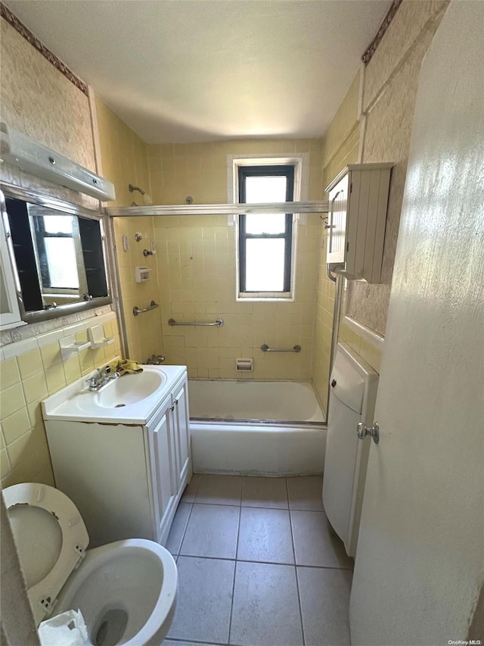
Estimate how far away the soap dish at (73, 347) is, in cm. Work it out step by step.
Edge pixels: (60, 356), (90, 341)
Actual size: about 16.8 cm
Size in the image = sqrt((90 - 60)^2 + (356 - 341)^2) = 34 px
Focal length: about 260 px
Distance = focal length * actual size / size in the image = 260 * 16.8 / 34 = 128.5 cm
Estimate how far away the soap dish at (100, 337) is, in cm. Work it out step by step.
Edge pixels: (90, 347), (114, 339)
Actual size: about 15.1 cm
Size in the image = sqrt((114 - 90)^2 + (347 - 339)^2) = 25 px
Distance = focal length * actual size / size in the image = 260 * 15.1 / 25 = 157.0 cm
